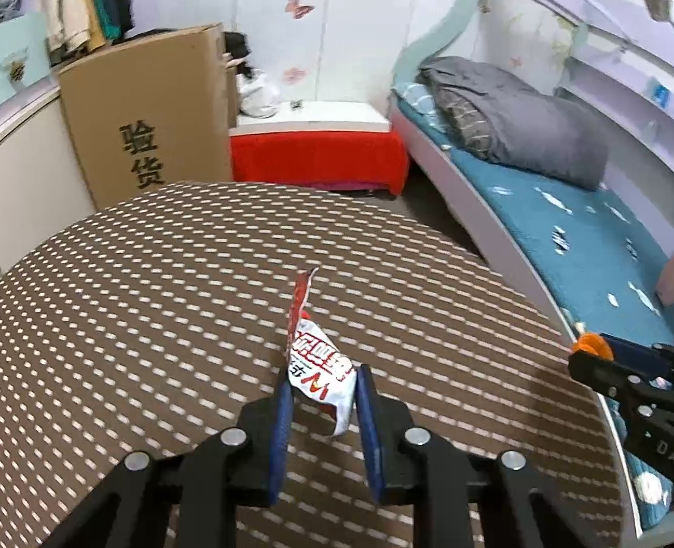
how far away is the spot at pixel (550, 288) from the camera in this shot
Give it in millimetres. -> 675mm
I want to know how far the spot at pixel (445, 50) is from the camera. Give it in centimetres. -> 127.1cm
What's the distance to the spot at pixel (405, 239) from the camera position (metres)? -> 0.251m
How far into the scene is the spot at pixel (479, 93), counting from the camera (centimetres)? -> 102.2cm
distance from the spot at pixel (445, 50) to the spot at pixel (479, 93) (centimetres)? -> 50.3cm
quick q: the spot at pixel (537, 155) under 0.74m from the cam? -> no
